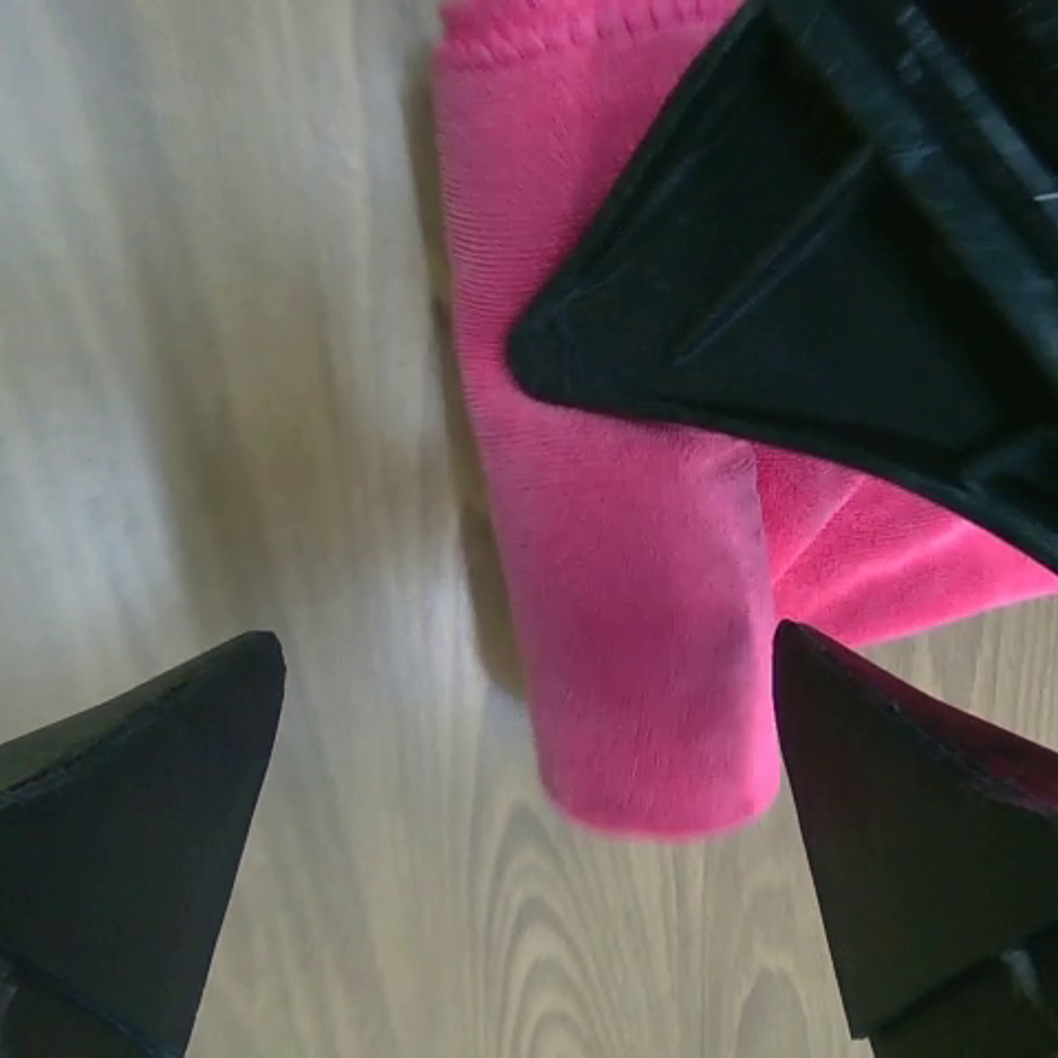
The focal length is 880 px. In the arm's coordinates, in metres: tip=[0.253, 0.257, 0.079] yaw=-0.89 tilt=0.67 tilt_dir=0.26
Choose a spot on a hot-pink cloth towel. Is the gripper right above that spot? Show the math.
Hot-pink cloth towel: at (655, 545)
Spot straight below the gripper: (461, 563)
Offset right in the picture ~ 0.027 m
Offset up in the picture ~ 0.013 m
Picture right, in the arm's axes = (cos(yaw), sin(yaw)) = (cos(-0.89), sin(-0.89)) = (0.629, -0.777)
Picture up, in the arm's axes = (-sin(yaw), cos(yaw)) = (0.777, 0.629)
Move = offset right * picture right + offset up * picture up = 0.027 * (0.629, -0.777) + 0.013 * (0.777, 0.629) = (0.027, -0.013) m
New position = tip + move = (0.253, 0.257) + (0.027, -0.013) = (0.280, 0.244) m
Distance to move = sqrt(0.027**2 + (-0.013)**2) = 0.030 m
Lined up (within 0.02 m)? 0.030 >= 0.02, so no
